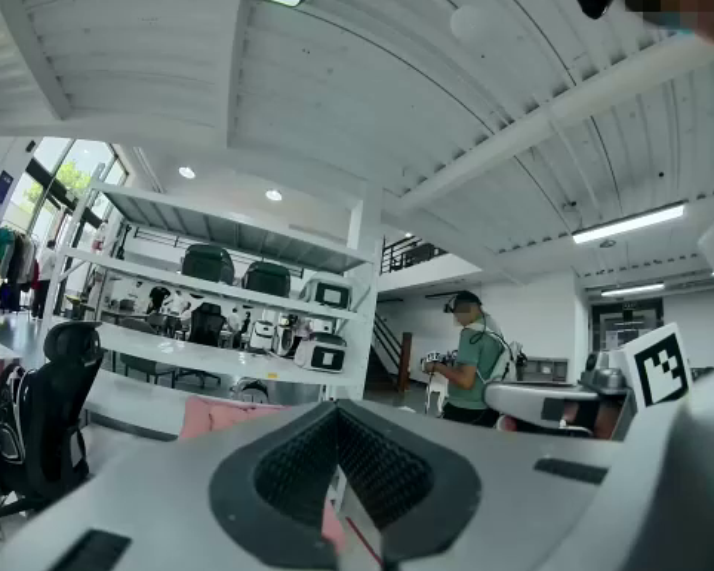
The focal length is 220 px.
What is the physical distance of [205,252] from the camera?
117.2 centimetres

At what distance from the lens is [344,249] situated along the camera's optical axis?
1.44m

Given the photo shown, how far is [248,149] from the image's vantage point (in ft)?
5.49

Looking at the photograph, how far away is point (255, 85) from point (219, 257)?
128.5 cm

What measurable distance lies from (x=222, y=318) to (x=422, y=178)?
3170 mm

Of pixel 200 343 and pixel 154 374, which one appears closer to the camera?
pixel 154 374

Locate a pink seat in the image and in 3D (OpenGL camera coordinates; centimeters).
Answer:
(222, 417), at (-62.6, -64.1, -85.9)

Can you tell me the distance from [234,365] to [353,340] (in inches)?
34.79

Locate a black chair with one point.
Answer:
(39, 414)

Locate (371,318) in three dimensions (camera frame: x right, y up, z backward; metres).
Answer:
(0.094, -0.215, -1.463)

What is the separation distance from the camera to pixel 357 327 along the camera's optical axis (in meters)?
1.72

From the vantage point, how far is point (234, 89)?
1.12m

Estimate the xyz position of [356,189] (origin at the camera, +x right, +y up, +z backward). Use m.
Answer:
(0.005, 0.969, -2.140)

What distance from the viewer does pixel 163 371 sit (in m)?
1.36

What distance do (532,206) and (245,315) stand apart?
22.891 feet

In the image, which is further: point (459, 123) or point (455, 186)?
point (455, 186)

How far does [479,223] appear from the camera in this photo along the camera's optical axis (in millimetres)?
2625

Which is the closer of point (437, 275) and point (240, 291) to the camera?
point (240, 291)

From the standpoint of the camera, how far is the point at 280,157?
1.81 metres
